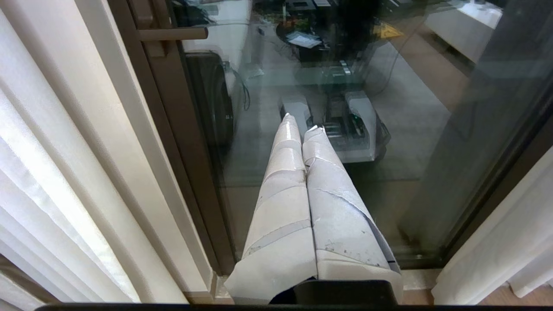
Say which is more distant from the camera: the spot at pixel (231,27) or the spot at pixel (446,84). spot at pixel (446,84)
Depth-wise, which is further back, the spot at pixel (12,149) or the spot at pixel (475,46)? spot at pixel (475,46)
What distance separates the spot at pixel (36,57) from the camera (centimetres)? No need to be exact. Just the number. 39
